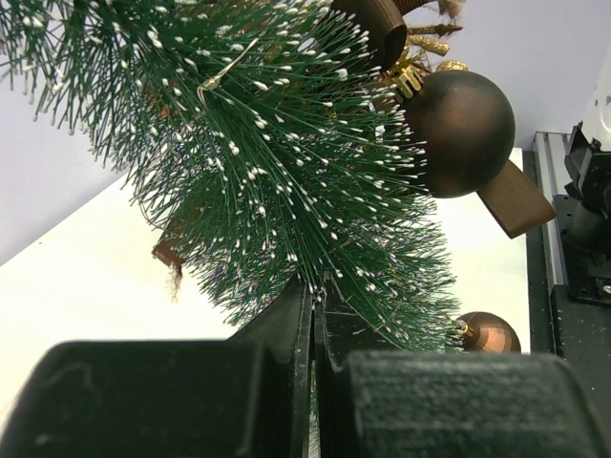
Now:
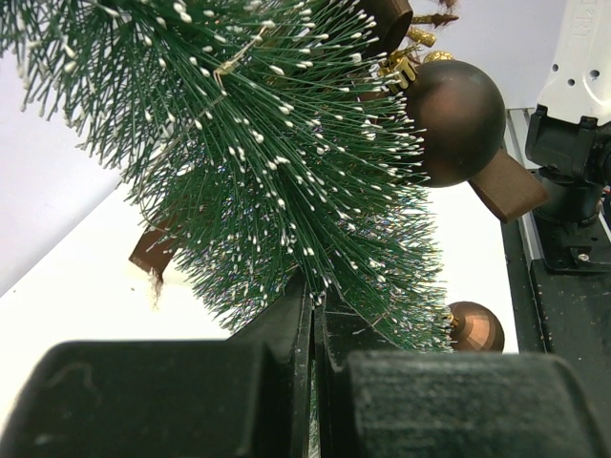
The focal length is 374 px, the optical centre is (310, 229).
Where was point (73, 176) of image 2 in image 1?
hidden
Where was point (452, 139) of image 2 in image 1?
moved
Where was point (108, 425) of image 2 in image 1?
on the gripper
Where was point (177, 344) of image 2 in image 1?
on the gripper
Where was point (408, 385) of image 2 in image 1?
on the gripper
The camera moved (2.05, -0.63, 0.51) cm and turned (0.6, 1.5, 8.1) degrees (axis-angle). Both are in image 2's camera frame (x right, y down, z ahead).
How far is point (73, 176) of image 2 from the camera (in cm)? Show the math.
Match in image 1: hidden, so can't triangulate
Estimated depth ≈ 67.7 cm
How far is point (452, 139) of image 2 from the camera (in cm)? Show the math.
Match in image 1: it moved, so can't triangulate
Estimated depth ≈ 13.2 cm
